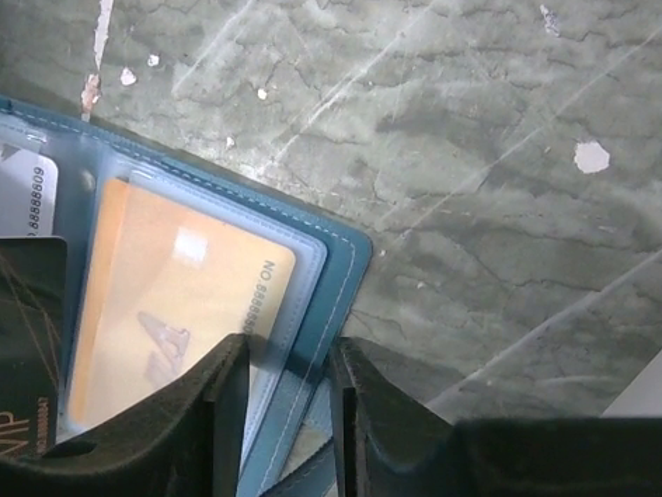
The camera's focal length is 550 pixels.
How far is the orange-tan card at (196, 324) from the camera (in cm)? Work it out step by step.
Real span: about 5.4 cm
Opposite edges: (86, 300), (264, 340)
Span in pixels = sqrt((264 - 86)^2 + (340 - 300)^2) = 182 px
Distance from the camera = focal length * real span / span in pixels = 550 * 5.4 / 182 = 16.3 cm
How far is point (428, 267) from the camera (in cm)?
13.9
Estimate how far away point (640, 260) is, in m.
0.125
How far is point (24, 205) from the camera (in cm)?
14.5
